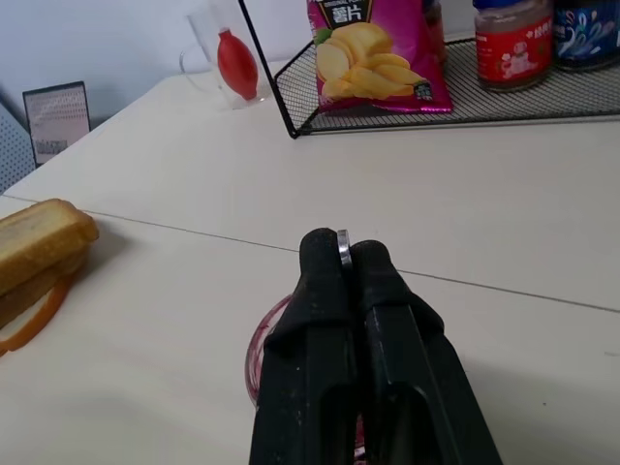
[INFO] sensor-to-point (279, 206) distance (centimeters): 33.0
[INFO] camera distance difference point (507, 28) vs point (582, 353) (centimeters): 14.6
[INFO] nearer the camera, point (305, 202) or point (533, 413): point (533, 413)
